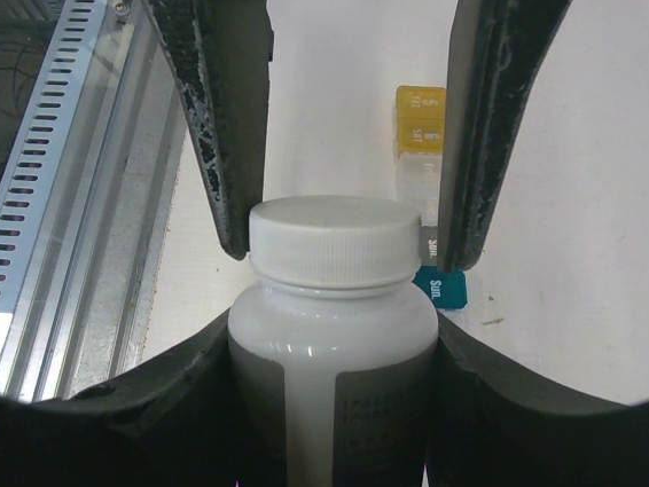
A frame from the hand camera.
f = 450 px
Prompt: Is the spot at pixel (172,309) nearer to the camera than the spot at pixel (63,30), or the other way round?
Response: spot at pixel (172,309)

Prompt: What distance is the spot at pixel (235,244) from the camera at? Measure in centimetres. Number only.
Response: 10.4

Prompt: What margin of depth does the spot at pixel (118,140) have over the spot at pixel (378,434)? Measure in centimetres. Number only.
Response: 25.6

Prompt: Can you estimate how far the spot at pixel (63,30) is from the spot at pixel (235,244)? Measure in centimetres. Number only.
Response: 39.2

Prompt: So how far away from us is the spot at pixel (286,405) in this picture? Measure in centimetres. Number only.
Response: 9.0

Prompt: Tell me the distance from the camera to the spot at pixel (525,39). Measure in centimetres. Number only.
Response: 7.3

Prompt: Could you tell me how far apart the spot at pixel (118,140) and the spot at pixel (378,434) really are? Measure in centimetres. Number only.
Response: 33.0

